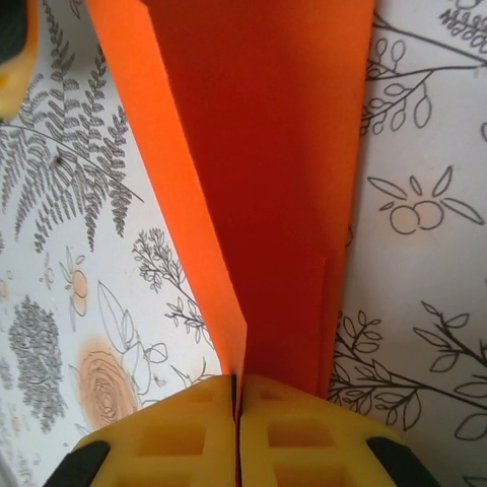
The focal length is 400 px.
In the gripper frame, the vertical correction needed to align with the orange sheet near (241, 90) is 6.6 centimetres up.
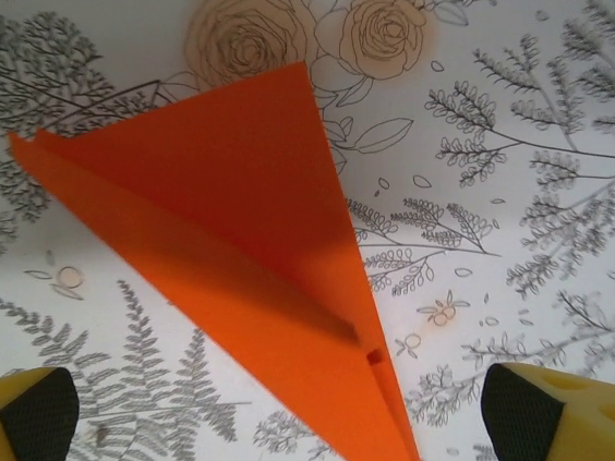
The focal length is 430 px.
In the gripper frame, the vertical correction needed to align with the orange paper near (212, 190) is 2.6 centimetres up.
